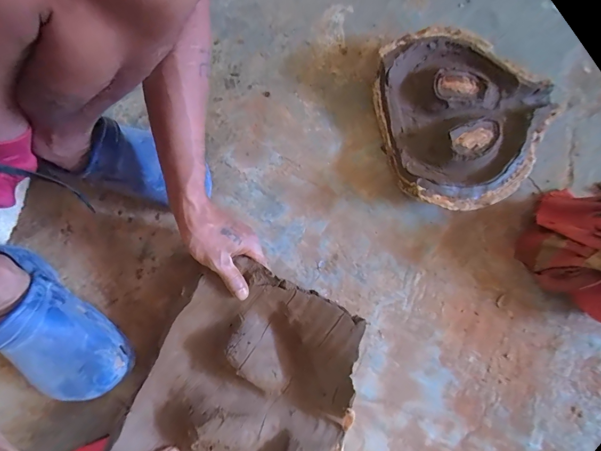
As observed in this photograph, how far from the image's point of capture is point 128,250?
0.476 meters

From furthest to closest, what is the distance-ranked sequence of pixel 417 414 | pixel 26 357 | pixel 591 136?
pixel 591 136
pixel 417 414
pixel 26 357

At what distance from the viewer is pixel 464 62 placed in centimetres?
49.4

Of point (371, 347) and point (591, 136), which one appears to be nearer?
point (371, 347)

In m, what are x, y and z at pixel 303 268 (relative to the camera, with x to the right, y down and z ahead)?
(0.004, 0.065, 0.474)

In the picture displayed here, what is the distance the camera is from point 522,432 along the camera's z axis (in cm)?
44.0

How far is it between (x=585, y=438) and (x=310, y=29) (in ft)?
2.468

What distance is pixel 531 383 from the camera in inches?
17.78

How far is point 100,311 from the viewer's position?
452 mm

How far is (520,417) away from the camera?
0.444m

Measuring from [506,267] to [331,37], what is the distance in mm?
471

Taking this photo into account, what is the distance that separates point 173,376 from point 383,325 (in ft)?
0.975

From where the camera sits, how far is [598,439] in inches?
17.16

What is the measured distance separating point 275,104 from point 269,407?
0.448m

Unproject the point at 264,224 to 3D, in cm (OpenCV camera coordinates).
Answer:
(-5.6, -0.1, 48.6)

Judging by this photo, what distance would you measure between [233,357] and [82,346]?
0.191 meters

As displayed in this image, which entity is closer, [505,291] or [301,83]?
[505,291]

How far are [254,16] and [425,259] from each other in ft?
1.668

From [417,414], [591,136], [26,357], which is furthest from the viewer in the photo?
[591,136]

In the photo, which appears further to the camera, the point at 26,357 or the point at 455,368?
the point at 455,368

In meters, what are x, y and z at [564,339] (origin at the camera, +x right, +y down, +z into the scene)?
(0.387, 0.167, 0.458)

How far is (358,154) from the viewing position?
0.508 meters

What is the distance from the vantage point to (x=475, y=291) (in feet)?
1.554
